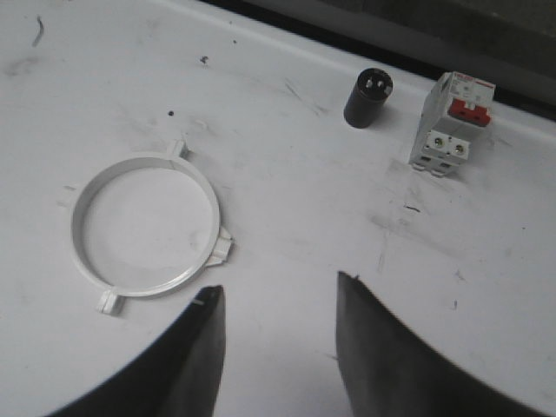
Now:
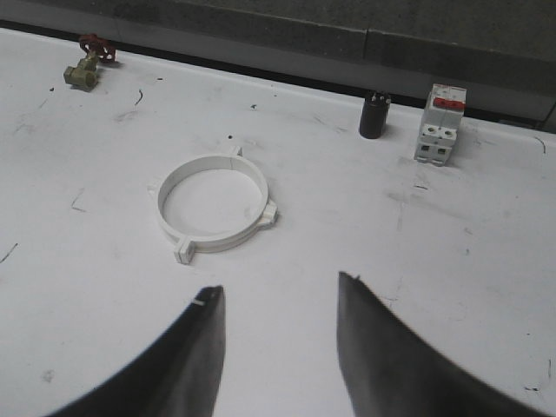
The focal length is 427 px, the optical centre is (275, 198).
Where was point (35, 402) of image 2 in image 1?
out of view
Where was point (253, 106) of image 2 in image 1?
[203, 59]
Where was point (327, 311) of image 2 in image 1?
[285, 385]
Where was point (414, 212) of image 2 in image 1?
[400, 246]
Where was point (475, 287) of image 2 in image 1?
[457, 353]
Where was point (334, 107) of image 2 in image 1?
[315, 69]
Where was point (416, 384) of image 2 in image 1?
on the gripper
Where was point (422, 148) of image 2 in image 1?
[422, 158]
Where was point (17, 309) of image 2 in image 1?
out of view
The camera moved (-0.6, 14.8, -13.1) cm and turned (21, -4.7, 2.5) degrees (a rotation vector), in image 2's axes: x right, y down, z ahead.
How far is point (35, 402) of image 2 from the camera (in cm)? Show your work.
In image 1: out of view, so can't triangulate
Depth: about 34.0 cm
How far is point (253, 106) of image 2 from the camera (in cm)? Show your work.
In image 1: (203, 59)
Lens distortion: small
With the camera's turn undone = (203, 59) rotated by (-21, 4.7, -2.5) degrees = (239, 223)
Shift in y = 223 - 106 = 117 px
Pixels from centre = 223 - 198 = 25 px
Depth = (focal length * move down - pixels from centre * move ahead) / shift = (427 * 14.8 - 25 * (-13.1)) / 117 = (6319.6 - (-327.5)) / 117 = 6647.1 / 117 = 56.8 cm
